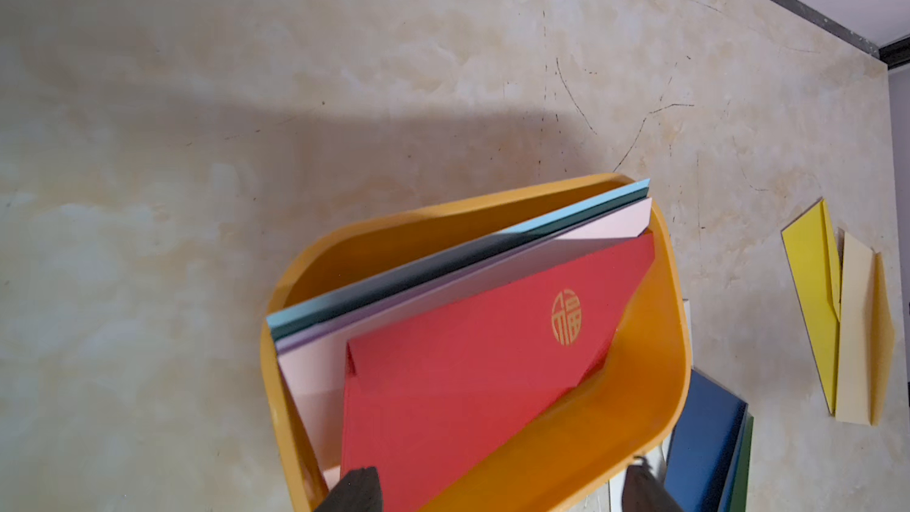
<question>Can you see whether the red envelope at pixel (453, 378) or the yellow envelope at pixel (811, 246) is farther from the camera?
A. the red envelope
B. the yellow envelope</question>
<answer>B</answer>
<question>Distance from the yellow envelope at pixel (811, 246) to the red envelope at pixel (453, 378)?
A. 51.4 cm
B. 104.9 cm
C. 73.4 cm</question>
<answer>A</answer>
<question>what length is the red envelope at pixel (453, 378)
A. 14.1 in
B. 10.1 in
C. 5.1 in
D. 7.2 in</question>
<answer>D</answer>
